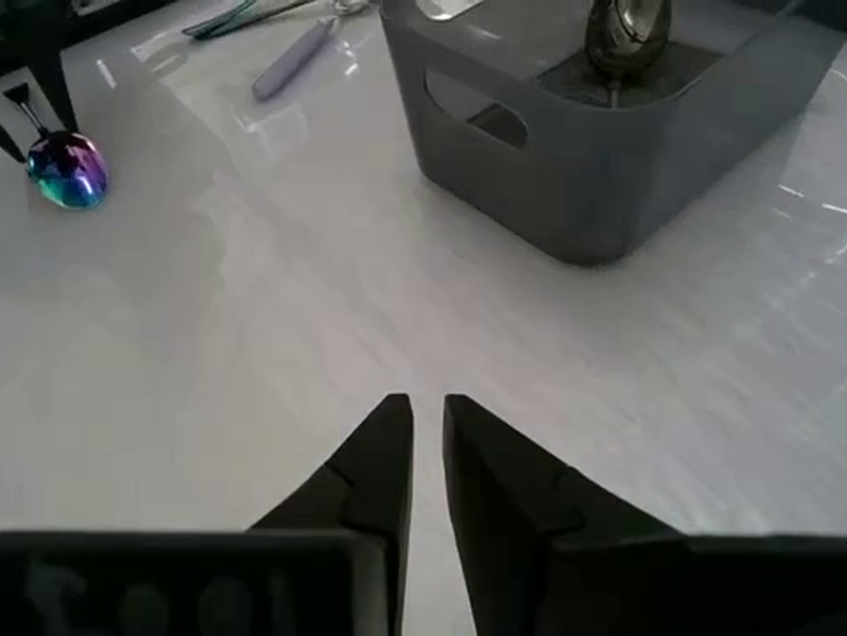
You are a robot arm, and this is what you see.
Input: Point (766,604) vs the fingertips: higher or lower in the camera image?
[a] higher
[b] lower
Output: b
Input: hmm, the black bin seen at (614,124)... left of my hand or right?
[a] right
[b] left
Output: a
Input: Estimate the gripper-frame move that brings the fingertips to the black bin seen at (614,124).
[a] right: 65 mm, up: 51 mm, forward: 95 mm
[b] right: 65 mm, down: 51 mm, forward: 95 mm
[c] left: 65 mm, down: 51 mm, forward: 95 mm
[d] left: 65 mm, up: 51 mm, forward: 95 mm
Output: a
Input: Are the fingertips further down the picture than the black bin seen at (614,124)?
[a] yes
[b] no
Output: a
